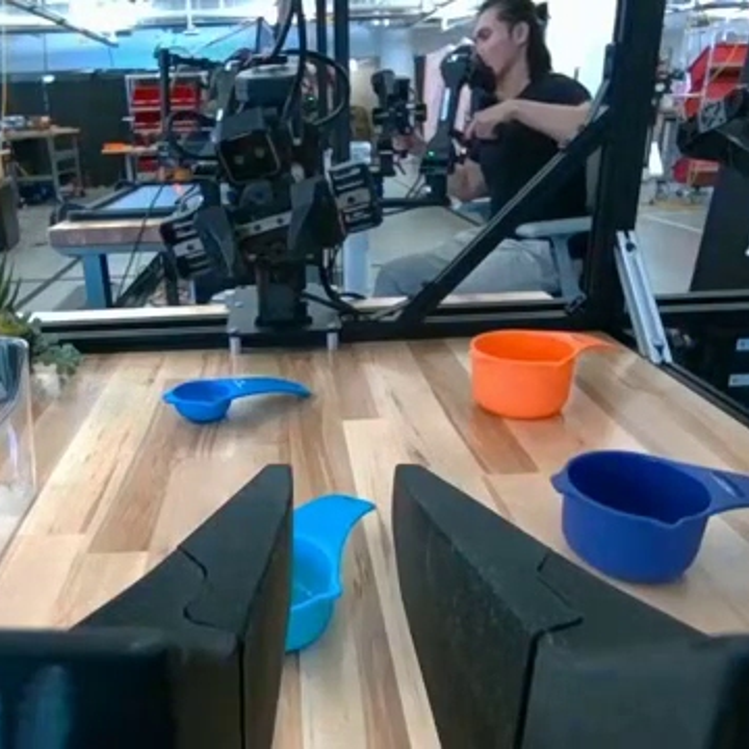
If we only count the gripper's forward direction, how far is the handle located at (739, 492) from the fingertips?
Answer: Around 223 millimetres to go.
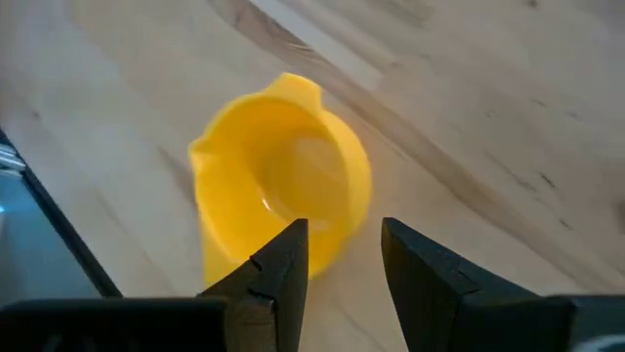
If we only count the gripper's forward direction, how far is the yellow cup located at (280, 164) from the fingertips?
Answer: Around 53 millimetres to go.
